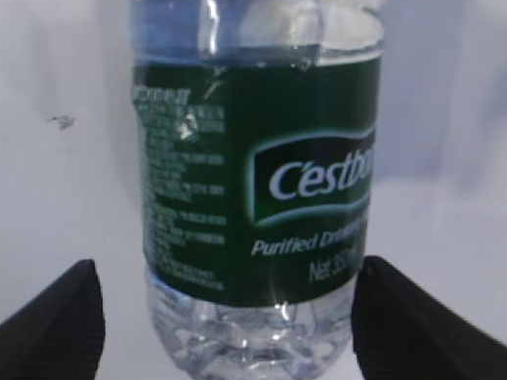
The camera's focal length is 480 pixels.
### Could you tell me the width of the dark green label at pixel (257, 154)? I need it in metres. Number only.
0.054

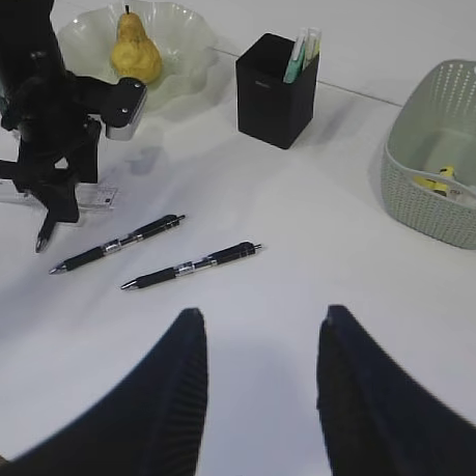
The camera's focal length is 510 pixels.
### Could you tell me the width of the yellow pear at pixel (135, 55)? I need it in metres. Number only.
0.058

